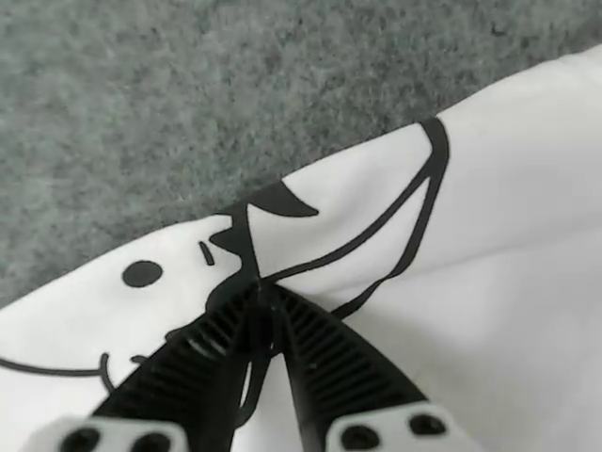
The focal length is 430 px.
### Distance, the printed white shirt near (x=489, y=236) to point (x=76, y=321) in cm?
11.1

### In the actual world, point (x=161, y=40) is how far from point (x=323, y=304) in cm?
8.0

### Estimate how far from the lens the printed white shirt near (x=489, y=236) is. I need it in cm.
11.5

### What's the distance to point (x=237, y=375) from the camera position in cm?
10.2

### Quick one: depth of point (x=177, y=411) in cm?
8.3

